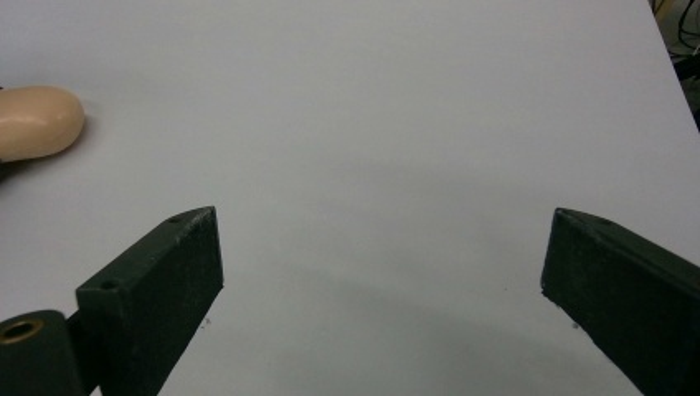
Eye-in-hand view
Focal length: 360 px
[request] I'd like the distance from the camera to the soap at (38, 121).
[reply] Close to 18.3cm.
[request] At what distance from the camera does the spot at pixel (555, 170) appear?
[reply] Its depth is about 17.0cm.
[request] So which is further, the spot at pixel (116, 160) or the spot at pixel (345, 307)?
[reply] The spot at pixel (116, 160), it's more distant.
